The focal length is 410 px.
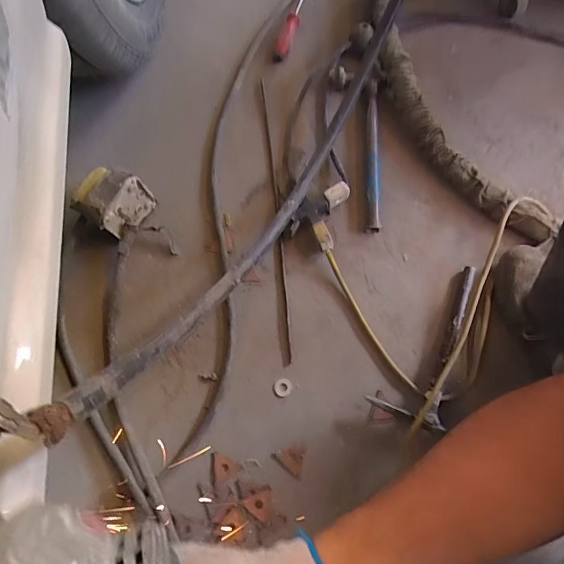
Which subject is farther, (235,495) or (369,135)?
(369,135)

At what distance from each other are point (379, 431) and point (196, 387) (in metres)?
0.254

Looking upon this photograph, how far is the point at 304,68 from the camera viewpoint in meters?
0.856

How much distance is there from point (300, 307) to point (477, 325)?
0.812ft

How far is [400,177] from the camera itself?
2.192ft

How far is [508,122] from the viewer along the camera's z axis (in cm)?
77.3

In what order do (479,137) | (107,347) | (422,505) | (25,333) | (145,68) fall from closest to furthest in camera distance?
(422,505)
(25,333)
(107,347)
(145,68)
(479,137)

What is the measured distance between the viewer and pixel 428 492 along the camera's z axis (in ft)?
0.838

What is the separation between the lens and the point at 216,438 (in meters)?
0.534

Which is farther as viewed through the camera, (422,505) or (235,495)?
(235,495)

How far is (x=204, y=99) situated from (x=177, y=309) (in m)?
0.409

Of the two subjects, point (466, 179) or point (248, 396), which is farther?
point (466, 179)

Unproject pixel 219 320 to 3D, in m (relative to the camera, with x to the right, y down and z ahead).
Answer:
(-0.090, 0.055, 0.583)

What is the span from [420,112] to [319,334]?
41.8cm

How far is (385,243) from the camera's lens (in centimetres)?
62.7

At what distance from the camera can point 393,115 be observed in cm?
73.8

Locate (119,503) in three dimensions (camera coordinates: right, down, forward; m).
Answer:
(-0.204, 0.278, 0.511)

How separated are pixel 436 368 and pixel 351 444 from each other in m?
0.153

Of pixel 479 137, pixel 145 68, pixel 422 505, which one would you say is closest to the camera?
pixel 422 505

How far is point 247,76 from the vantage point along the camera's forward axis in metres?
0.749

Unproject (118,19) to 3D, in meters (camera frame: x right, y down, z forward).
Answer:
(-0.210, -0.336, 0.521)

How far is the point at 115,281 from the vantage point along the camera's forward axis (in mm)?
590

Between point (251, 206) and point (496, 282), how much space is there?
14.93 inches
